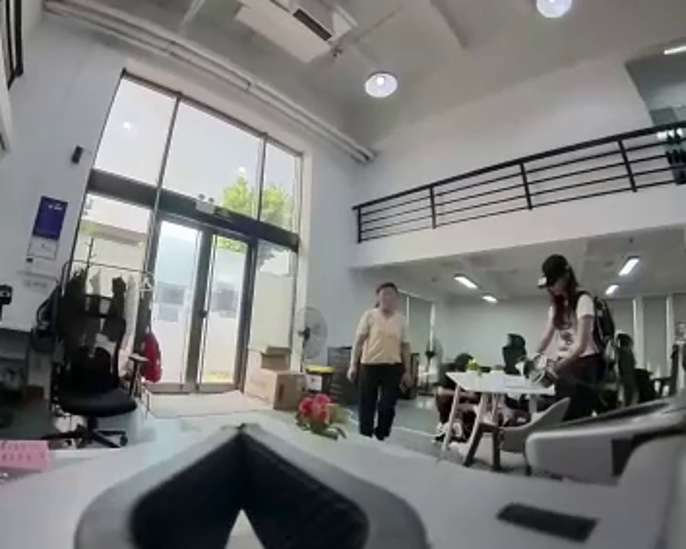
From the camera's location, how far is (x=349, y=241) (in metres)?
5.746

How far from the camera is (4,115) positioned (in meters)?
1.187

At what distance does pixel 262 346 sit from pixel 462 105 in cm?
521.9

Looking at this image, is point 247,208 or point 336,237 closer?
point 247,208

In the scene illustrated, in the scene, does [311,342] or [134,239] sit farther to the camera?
[311,342]

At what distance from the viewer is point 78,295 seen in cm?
191.6

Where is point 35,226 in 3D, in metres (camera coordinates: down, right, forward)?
(-0.541, -2.900, 1.766)

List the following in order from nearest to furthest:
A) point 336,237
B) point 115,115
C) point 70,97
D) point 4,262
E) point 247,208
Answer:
point 4,262 → point 70,97 → point 115,115 → point 247,208 → point 336,237

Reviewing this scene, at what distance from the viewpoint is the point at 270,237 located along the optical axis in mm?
4538

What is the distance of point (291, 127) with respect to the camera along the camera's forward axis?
4.852 meters

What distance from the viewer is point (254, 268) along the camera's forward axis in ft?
13.951

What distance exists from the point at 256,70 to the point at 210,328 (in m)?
4.145

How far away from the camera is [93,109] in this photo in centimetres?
229.0

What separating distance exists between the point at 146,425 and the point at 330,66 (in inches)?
235.87

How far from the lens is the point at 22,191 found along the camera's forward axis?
1652 mm

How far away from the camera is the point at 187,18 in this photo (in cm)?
275.5

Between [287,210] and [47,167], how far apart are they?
370.9cm

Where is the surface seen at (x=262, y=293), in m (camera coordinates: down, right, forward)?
(0.297, -1.207, 4.336)

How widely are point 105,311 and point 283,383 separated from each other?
2.292 metres

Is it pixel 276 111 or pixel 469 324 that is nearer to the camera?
pixel 276 111

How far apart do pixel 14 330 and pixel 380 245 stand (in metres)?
5.396

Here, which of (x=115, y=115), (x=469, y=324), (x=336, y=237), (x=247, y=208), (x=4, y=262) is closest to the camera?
(x=4, y=262)

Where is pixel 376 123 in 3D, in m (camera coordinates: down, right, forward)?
(-3.088, 0.830, 5.918)
